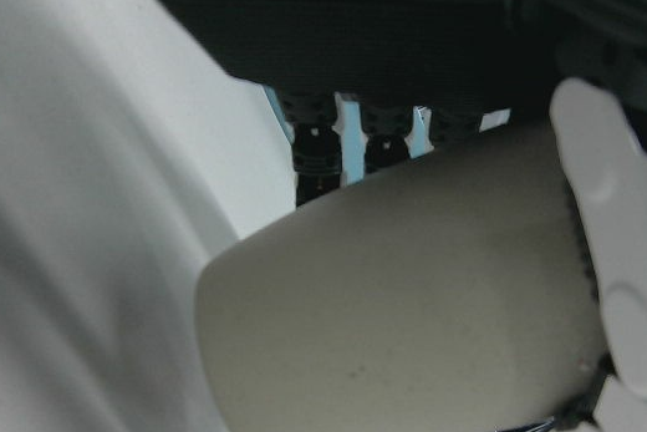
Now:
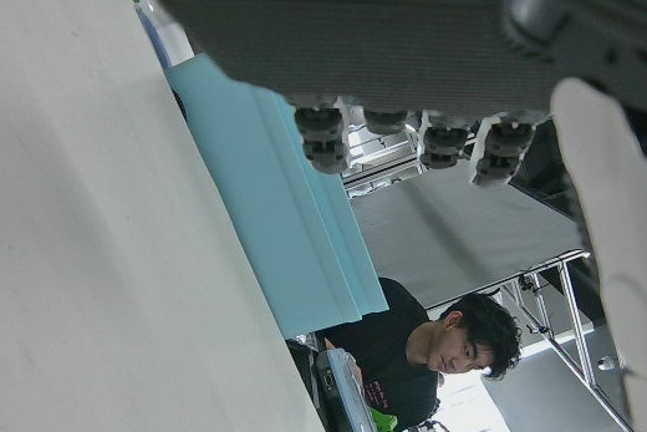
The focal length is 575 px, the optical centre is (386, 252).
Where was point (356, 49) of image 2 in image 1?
on the gripper
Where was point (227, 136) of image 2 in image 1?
out of view
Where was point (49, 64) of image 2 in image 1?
out of view
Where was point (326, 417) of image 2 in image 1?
hidden
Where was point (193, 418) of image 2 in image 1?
hidden
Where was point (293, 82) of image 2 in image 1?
on the gripper
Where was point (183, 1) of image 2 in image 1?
on the gripper
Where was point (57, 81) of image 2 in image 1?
out of view
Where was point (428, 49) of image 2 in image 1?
on the gripper
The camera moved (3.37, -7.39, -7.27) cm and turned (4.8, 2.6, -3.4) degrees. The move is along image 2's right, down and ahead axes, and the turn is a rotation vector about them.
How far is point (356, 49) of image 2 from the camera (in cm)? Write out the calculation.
In image 1: it moves with the camera, so can't triangulate
Depth ≈ 7.9 cm
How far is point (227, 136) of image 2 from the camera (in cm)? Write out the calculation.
In image 1: out of view, so can't triangulate
Depth ≈ 55.7 cm
